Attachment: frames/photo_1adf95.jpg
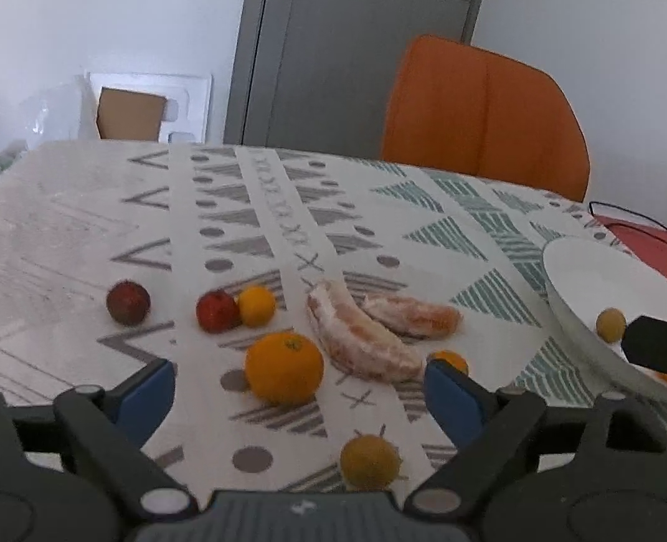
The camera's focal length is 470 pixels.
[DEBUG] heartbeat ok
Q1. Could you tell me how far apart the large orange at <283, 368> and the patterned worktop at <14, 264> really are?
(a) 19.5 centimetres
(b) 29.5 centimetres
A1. a

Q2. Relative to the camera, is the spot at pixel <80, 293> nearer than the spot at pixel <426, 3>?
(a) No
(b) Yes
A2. b

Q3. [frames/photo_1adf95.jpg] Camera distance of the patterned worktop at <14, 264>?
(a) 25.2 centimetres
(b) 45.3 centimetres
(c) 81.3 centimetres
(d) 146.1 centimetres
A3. a

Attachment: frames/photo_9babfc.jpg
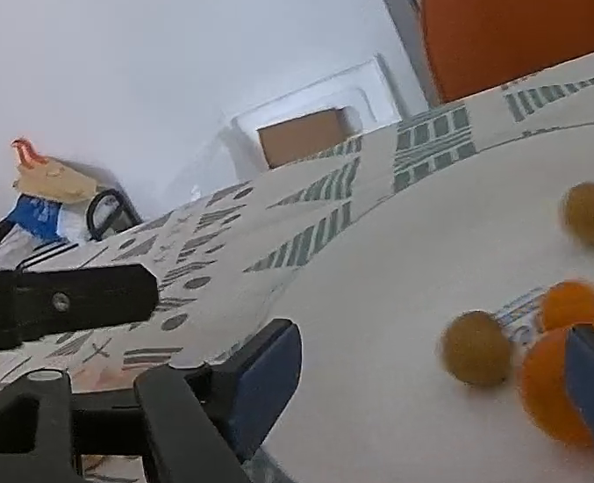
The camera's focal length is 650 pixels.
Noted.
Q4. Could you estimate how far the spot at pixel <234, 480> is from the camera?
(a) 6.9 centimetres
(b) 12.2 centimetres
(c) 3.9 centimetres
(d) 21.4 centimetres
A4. a

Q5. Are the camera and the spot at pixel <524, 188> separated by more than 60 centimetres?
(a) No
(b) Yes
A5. a

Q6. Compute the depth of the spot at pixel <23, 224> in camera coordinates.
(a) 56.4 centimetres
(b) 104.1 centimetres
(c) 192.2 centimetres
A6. c

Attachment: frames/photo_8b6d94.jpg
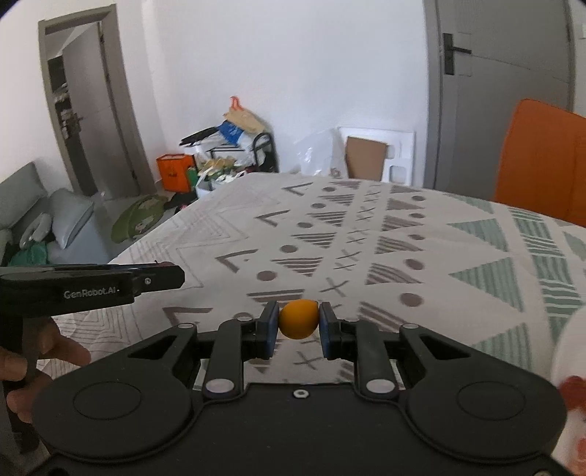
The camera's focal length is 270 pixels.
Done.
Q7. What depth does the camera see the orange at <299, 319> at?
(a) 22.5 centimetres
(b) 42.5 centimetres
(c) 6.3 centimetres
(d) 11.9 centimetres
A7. d

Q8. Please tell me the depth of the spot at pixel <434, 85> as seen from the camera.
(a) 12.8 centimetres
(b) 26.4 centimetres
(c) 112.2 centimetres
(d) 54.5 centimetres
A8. c

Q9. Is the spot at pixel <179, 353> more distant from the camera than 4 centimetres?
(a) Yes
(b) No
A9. a

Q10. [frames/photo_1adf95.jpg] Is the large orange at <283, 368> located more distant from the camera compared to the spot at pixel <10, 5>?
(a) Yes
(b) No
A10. b

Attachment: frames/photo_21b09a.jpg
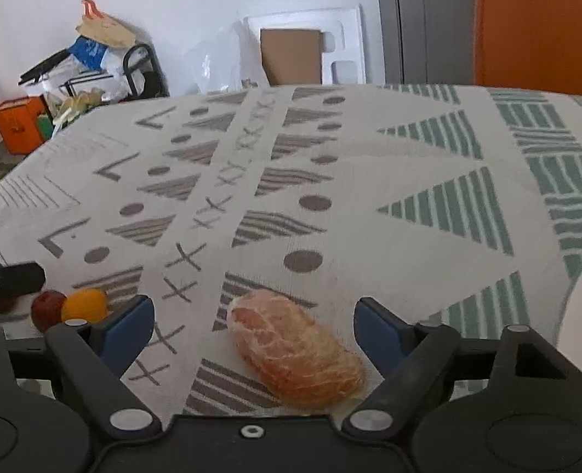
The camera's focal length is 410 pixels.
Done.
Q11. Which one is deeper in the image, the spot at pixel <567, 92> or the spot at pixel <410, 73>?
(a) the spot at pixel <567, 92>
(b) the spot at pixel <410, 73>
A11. b

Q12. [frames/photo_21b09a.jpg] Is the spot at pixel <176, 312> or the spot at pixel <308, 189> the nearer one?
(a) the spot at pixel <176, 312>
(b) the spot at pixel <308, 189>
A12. a

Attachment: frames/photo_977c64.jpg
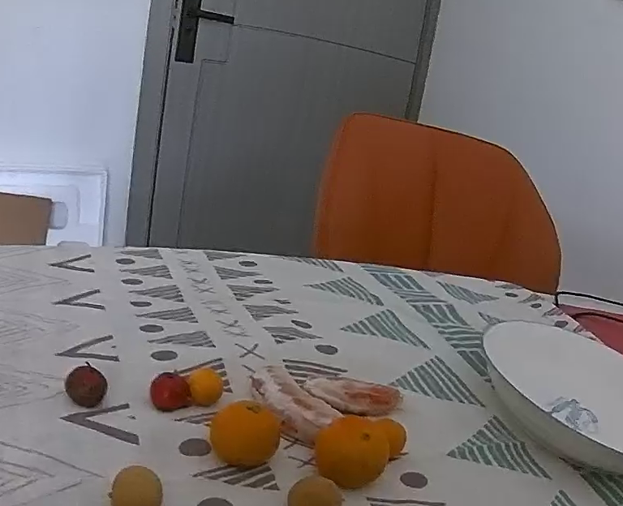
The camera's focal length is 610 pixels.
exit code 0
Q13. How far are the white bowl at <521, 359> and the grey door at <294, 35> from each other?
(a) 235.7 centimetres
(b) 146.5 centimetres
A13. b

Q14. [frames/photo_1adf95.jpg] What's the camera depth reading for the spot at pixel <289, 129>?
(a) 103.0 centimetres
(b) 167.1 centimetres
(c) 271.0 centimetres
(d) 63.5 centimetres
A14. b

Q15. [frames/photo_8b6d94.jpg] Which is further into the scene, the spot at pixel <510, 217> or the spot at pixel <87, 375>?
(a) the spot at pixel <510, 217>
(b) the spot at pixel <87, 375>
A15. a

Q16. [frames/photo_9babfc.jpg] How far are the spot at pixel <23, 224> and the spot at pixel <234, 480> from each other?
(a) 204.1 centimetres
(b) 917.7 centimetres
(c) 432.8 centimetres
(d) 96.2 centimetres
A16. a

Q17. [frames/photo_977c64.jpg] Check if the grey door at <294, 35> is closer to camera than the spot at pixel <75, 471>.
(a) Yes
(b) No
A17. b

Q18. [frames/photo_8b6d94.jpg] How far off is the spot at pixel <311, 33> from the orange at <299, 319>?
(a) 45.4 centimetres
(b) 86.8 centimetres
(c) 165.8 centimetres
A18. c

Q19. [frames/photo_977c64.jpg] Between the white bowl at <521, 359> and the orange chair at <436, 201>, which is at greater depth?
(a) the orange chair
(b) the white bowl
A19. a

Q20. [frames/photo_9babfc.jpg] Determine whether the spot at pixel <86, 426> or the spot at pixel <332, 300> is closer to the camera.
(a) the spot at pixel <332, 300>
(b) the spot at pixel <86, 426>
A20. b

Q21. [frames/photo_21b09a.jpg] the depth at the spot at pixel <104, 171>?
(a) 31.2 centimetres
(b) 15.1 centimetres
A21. a

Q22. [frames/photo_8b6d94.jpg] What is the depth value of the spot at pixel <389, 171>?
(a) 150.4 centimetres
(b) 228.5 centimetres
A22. a

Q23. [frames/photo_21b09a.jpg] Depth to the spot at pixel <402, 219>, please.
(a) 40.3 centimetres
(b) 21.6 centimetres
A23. b

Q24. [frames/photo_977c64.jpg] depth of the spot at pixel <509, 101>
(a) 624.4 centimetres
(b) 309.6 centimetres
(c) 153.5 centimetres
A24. c

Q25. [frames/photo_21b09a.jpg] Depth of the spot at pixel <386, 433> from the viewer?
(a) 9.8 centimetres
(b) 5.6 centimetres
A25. b

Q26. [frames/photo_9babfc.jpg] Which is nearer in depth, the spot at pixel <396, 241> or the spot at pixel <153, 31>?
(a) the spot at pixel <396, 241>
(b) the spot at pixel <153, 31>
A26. a

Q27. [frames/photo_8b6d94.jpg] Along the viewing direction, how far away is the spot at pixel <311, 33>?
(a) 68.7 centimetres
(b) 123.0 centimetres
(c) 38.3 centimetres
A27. b

